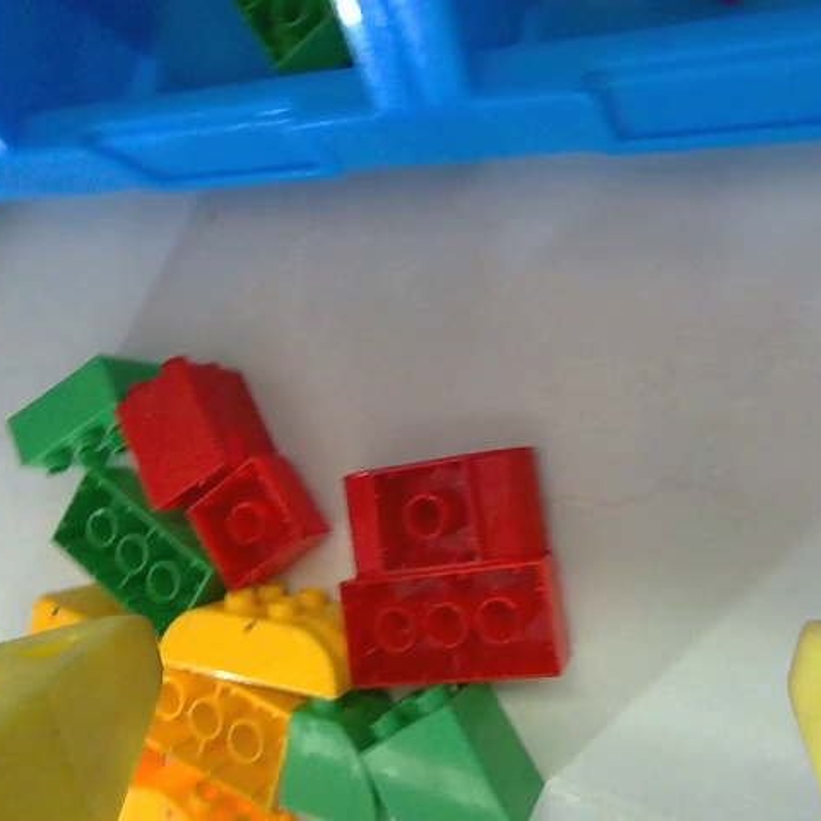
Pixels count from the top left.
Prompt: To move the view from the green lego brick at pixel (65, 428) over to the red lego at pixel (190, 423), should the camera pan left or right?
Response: Right.

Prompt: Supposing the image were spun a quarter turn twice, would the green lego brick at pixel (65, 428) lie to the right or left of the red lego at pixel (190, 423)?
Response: Right.

